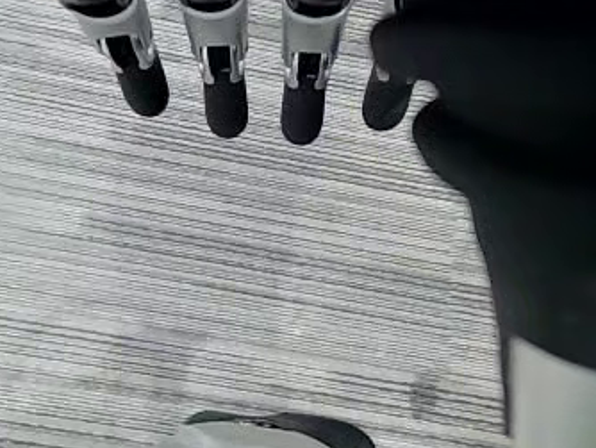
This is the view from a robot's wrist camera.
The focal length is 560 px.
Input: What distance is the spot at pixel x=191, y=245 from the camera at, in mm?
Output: about 549 mm
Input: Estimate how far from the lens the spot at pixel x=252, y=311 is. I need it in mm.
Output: about 541 mm
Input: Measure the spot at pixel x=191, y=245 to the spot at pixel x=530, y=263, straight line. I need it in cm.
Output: about 50.0 cm
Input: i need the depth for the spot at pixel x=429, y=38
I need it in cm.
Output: about 6.2 cm
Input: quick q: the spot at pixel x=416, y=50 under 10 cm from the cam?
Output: yes
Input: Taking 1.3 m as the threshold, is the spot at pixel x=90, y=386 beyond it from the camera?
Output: no
